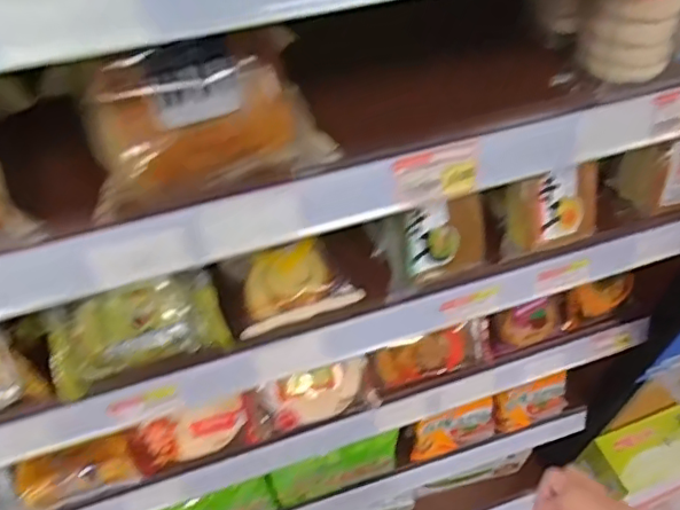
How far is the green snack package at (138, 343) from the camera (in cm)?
57.9
